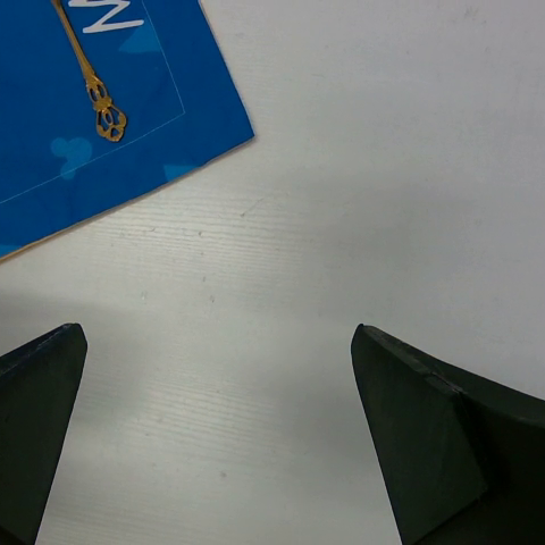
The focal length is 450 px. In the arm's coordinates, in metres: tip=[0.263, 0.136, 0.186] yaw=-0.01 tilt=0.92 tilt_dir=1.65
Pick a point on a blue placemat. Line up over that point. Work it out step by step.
Blue placemat: at (18, 167)
Spot straight below the gripper: (249, 313)
Gap right in the image ≈ -0.185 m
Gap up in the image ≈ 0.117 m
Image right, in the arm's axes = (cos(yaw), sin(yaw)) = (cos(-0.01), sin(-0.01)) = (1.000, -0.010)
Image up, in the arm's axes = (-sin(yaw), cos(yaw)) = (0.010, 1.000)
Move = gap right × image right + gap up × image up = -0.185 × (1.000, -0.010) + 0.117 × (0.010, 1.000) = (-0.184, 0.119) m
New position = tip + move = (0.263, 0.136) + (-0.184, 0.119) = (0.079, 0.255) m
Length of the move = √((-0.184)² + 0.119²) = 0.219 m
Lined up already (within 0.02 m)? 0.219 ≥ 0.02, so no
